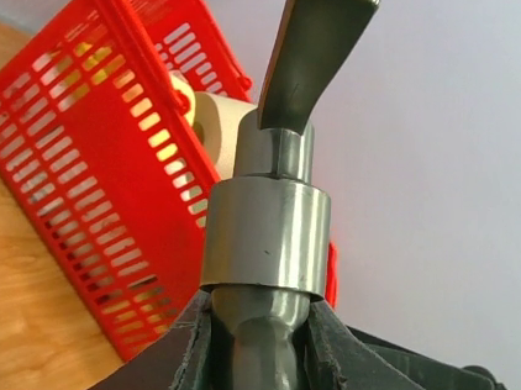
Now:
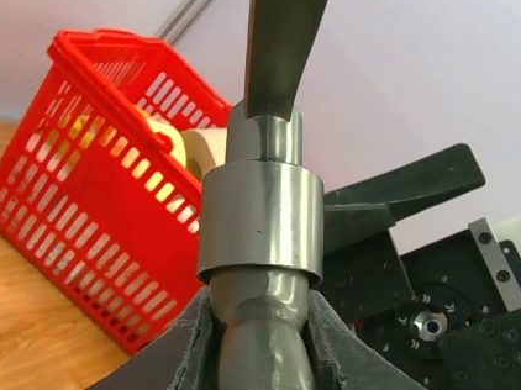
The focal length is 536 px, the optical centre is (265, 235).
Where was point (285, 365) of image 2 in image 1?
moved
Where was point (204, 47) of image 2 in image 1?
[234, 12]
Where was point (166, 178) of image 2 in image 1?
[172, 138]
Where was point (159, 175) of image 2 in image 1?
[166, 134]
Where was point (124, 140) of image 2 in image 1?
[139, 87]
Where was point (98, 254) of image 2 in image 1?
[79, 195]
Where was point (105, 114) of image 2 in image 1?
[128, 55]
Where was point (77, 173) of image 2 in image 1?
[80, 107]
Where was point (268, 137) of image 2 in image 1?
moved
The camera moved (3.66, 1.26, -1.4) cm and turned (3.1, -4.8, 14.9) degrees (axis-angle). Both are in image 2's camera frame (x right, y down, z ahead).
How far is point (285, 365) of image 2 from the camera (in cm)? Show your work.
In image 1: it moved, so can't triangulate
Estimated depth ≈ 10.3 cm
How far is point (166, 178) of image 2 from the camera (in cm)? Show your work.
In image 1: (172, 138)
Lens distortion: small
With the camera's turn undone = (172, 138) rotated by (-3.1, 4.8, -14.9) degrees = (200, 189)
Disparity in x = 200 - 166 = 34 px
Pixels from centre = 200 - 265 = -65 px
Depth = (focal length * move right - pixels from centre * move ahead) / disparity = (536 * 3.66 - (-65) * (-1.4)) / 34 = (1961.76 - 91) / 34 = 1870.76 / 34 = 55.0 cm
